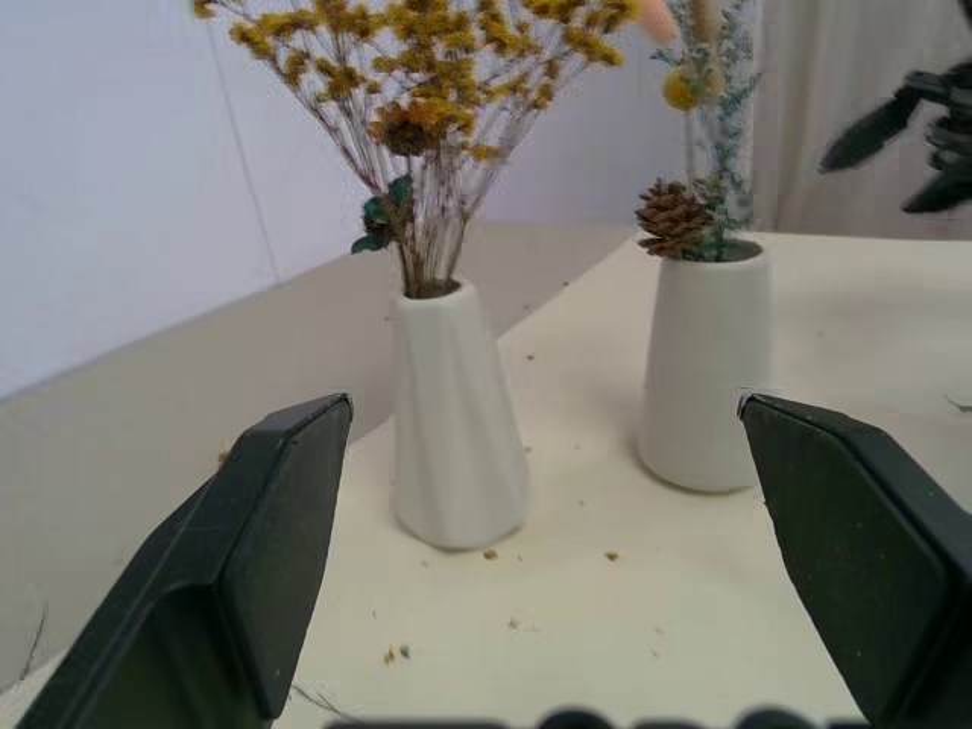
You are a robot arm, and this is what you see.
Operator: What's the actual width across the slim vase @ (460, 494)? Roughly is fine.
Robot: 0.06 metres
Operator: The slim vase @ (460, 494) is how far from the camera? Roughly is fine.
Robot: 0.31 metres
